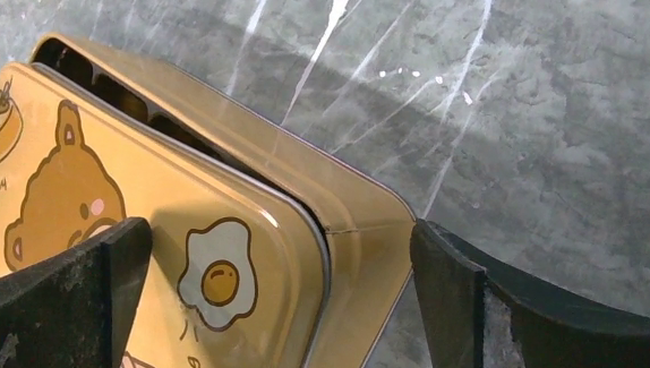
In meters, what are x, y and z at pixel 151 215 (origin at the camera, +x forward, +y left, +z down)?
(0.144, 0.052, 0.009)

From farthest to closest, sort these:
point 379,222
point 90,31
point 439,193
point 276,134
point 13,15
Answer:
point 13,15 → point 90,31 → point 276,134 → point 439,193 → point 379,222

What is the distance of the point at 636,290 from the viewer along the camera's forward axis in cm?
14.1

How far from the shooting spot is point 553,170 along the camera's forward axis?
15.3 cm

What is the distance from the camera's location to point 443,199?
0.561 ft

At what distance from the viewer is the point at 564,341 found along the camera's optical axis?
64 millimetres

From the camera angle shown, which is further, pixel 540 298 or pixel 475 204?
pixel 475 204

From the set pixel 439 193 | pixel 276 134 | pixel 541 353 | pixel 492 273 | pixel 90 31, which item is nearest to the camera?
pixel 541 353

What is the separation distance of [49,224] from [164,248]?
7.2 centimetres

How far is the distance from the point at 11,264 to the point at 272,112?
12.7 cm

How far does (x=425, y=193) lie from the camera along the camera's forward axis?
0.572 ft

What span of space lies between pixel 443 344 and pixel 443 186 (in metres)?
0.067

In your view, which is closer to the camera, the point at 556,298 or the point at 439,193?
the point at 556,298

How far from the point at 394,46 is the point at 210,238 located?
10.0 centimetres

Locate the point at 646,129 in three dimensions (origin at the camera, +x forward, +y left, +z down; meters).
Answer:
(0.141, -0.089, -0.015)

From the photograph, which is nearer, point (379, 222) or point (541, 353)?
point (541, 353)

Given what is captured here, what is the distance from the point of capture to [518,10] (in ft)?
0.521

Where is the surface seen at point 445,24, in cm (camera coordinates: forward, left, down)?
(17.1, -4.2, -5.6)

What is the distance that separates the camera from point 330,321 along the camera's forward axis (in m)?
0.134

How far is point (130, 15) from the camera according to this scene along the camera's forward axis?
266 millimetres

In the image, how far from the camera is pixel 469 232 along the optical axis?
0.166 metres

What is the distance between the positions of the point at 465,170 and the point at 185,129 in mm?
95

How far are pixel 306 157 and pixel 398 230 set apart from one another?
0.137 ft
